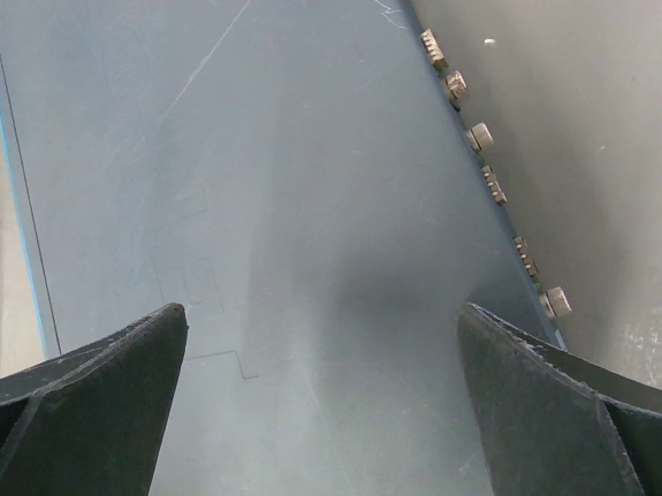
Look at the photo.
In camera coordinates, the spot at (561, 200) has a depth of 17.7 cm.
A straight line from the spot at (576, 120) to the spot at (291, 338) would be 14.4 cm long.
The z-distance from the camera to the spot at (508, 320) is 14.7 cm.
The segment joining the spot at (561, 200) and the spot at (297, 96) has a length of 11.5 cm.
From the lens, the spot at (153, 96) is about 23.9 cm away.
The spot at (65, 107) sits 28.2 cm from the camera.
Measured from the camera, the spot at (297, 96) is 19.1 cm away.
